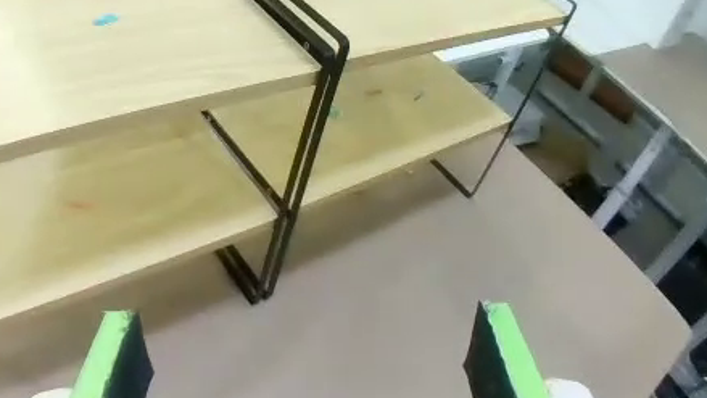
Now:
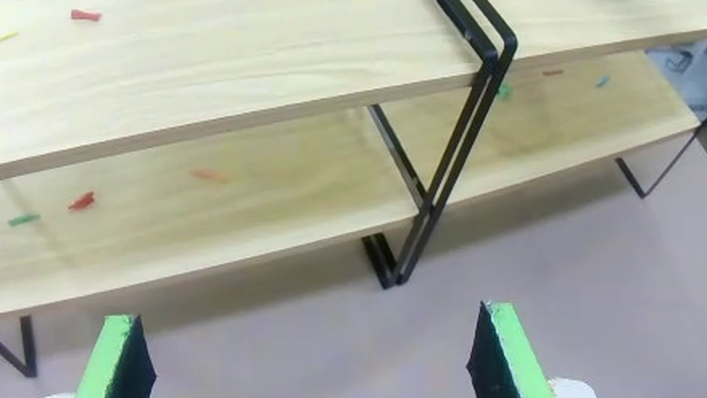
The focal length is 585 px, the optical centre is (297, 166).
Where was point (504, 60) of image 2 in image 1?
[340, 59]
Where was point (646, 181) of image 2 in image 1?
[469, 182]
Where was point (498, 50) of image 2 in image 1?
[334, 51]
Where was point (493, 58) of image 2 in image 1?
[331, 58]
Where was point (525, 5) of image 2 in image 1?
[350, 19]
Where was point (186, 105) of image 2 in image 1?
[83, 108]
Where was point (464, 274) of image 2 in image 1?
[322, 282]
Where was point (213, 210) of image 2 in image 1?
[93, 234]
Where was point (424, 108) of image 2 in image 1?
[266, 131]
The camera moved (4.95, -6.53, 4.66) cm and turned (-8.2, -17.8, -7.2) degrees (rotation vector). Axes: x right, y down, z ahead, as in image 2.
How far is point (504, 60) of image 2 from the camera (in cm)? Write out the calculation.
Match in image 1: (340, 59)
Lens distortion: too large to triangulate
Estimated depth ≈ 35.8 cm
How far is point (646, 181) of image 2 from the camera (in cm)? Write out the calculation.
Match in image 1: (469, 182)
Lens distortion: too large to triangulate
Estimated depth ≈ 75.1 cm
